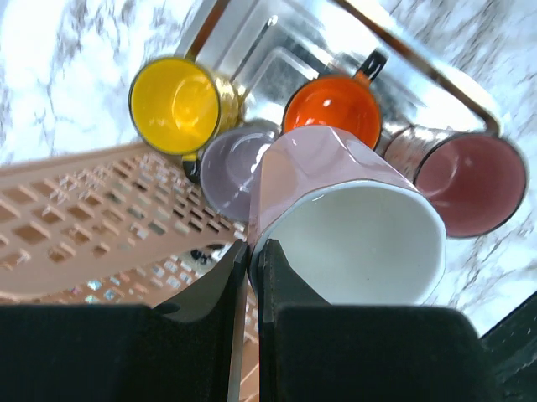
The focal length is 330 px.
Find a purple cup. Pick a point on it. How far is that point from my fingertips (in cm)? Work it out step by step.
Where the fingertips would meet: at (255, 246), depth ≈ 14.9 cm
Purple cup: at (227, 163), depth ≈ 37.4 cm
Forward = object depth - fingertip depth = 37.4 - 14.9 = 22.5 cm
Right of the fingertips ≈ -4.3 cm
Down from the fingertips ≈ -6.6 cm
Straight-line distance = sqrt(forward^2 + right^2 + down^2) = sqrt(22.5^2 + (-4.3)^2 + (-6.6)^2) = 23.8 cm
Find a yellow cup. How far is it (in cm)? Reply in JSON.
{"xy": [175, 105], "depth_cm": 37.0}
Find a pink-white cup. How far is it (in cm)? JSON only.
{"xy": [351, 218], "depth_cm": 18.0}
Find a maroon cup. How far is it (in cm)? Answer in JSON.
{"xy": [470, 184], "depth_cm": 30.2}
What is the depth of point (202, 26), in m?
0.351
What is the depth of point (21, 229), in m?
0.179
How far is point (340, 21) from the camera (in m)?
0.339
